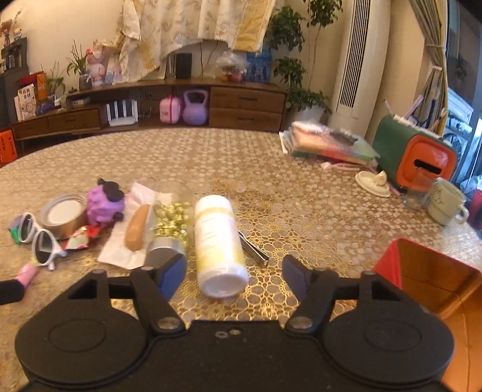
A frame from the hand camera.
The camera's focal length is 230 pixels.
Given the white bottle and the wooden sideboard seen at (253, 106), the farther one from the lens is the wooden sideboard.
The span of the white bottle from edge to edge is 4.2 centimetres.
